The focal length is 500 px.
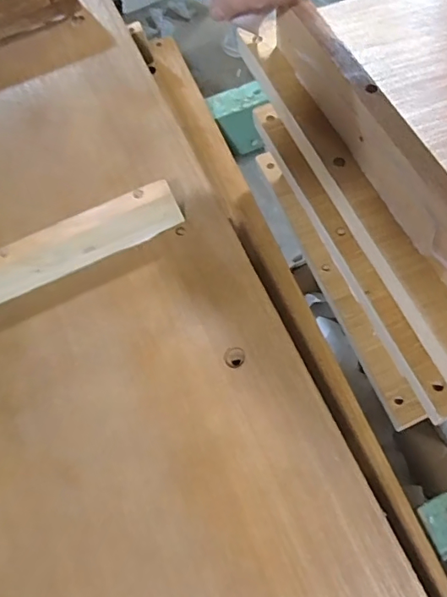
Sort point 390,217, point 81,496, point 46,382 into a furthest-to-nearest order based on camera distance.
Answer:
point 46,382, point 81,496, point 390,217

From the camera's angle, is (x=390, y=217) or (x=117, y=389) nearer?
(x=390, y=217)

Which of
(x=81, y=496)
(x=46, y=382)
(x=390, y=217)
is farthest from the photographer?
(x=46, y=382)

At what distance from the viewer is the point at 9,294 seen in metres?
0.541

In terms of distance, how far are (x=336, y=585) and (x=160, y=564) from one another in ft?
0.466

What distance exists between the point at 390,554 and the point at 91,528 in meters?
0.247

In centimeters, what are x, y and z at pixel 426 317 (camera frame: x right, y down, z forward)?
(14.0, 1.3, 32.0)

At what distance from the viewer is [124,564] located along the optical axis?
1.410 feet

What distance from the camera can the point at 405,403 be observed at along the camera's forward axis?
491mm

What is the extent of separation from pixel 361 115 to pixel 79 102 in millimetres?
408

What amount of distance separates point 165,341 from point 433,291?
262mm

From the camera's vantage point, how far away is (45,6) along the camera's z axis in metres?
0.689

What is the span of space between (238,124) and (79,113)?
25.8 centimetres

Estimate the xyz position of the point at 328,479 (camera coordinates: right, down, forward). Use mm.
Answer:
(92, 152, 415)

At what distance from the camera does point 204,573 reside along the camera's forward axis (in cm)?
41.4

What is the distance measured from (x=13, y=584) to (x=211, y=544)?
158 millimetres

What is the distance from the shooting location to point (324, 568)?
0.390 metres

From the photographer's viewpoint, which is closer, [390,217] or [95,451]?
[390,217]

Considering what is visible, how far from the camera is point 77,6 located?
71.2 centimetres

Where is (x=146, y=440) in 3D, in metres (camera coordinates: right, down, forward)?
(-0.062, 0.124, 0.462)

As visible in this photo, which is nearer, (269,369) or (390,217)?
(390,217)

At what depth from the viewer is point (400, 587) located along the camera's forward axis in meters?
0.372

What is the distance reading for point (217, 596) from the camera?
0.406 metres
